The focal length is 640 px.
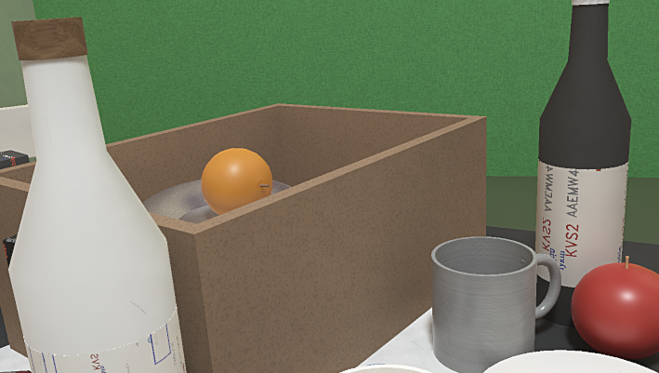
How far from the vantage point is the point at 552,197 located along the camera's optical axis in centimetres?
57.0

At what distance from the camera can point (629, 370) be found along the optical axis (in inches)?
19.15

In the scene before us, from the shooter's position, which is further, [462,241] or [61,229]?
[462,241]

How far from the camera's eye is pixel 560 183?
0.560 m

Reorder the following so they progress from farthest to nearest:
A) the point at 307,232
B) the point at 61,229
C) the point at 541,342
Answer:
the point at 541,342, the point at 307,232, the point at 61,229

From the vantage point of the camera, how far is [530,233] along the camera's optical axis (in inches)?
32.39

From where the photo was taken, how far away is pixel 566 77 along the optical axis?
1.816ft

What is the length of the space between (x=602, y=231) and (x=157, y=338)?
0.405m

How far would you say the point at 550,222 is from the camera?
0.578 m

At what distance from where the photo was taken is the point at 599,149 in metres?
0.540

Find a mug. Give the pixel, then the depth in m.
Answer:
(486, 303), 0.498 m

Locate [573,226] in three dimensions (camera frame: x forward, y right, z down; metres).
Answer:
(0.563, 0.214, 0.035)

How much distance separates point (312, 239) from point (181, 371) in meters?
0.159

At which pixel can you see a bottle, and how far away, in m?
(582, 157), 0.544 m

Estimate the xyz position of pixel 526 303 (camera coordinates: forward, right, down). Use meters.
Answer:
(0.508, 0.156, 0.093)

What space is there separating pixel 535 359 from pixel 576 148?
0.179 m

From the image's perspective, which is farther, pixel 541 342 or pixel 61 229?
pixel 541 342

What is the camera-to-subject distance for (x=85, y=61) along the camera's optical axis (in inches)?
11.83

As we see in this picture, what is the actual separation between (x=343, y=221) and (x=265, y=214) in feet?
0.294
